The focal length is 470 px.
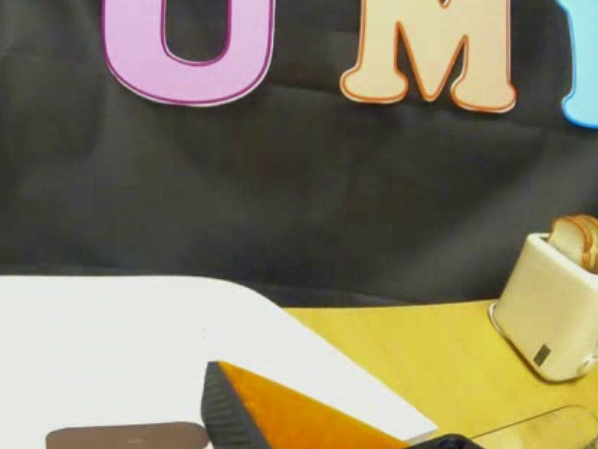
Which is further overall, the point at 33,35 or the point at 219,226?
the point at 219,226

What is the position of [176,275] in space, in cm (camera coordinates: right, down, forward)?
(-19.1, 9.3, 70.6)

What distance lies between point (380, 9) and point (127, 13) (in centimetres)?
36.9

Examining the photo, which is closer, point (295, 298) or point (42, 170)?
point (42, 170)

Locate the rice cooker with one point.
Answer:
(94, 367)

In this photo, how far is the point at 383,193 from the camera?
0.721m

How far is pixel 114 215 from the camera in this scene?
647 millimetres

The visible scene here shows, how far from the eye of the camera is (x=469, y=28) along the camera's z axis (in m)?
0.634

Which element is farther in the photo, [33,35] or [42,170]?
[42,170]

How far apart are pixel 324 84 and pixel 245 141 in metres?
0.150

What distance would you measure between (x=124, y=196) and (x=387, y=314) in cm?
44.7

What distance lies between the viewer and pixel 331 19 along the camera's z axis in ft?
1.964

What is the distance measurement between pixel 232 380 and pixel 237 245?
577mm

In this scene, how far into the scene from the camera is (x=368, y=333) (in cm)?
62.9

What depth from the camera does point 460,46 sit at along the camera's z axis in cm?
64.2

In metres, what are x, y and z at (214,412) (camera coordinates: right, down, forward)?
(-0.022, 0.071, 0.141)

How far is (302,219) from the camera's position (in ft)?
2.346

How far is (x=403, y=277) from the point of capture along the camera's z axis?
785 mm
